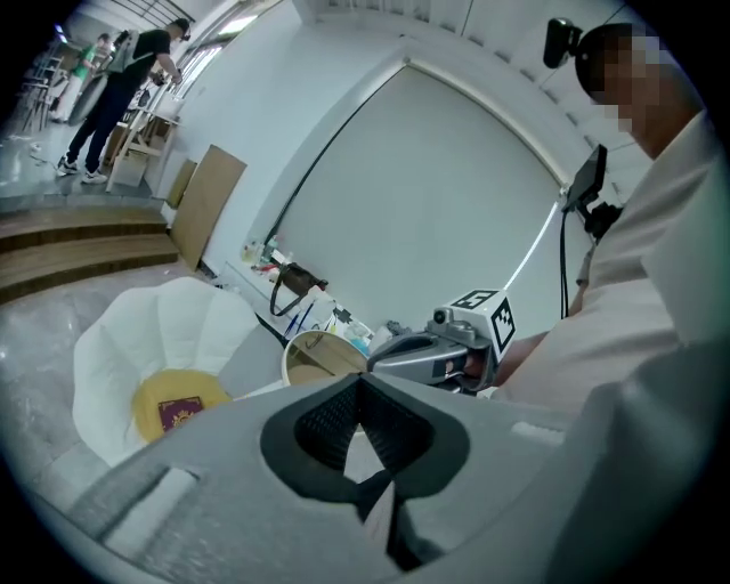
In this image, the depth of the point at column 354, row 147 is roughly 111.9 centimeters.
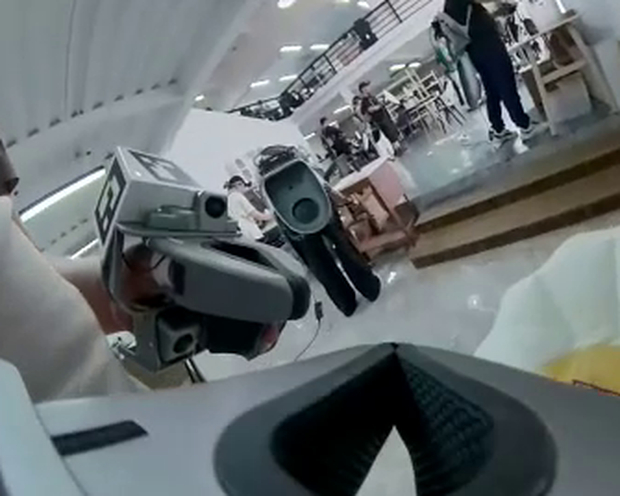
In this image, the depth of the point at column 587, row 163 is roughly 107.0 centimeters.
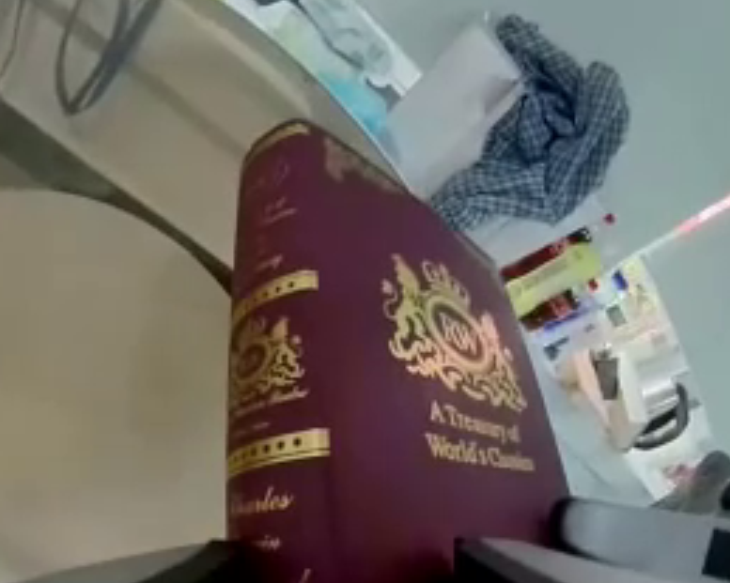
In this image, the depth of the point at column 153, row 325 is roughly 44.0 centimeters.
